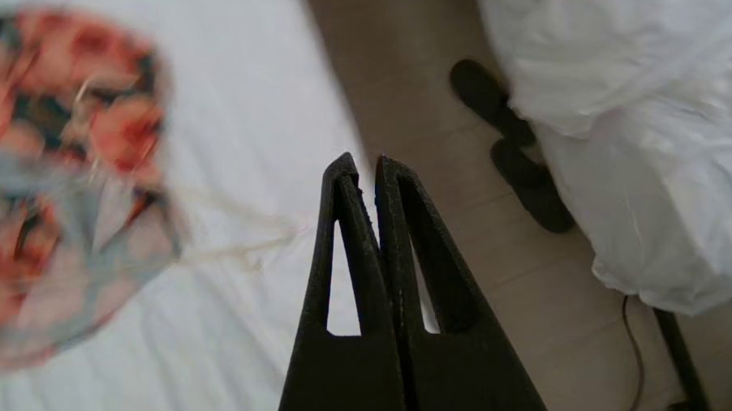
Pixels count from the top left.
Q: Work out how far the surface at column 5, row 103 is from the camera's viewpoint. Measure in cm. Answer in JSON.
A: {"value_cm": 50.7}
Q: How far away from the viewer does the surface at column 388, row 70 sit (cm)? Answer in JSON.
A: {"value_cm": 130.8}
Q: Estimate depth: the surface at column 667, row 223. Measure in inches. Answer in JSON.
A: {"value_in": 32.8}
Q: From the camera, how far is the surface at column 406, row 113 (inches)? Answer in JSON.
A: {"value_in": 51.3}
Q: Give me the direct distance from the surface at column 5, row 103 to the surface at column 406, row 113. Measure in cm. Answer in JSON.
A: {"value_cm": 93.1}
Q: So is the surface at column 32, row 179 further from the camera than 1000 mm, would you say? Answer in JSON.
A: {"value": false}
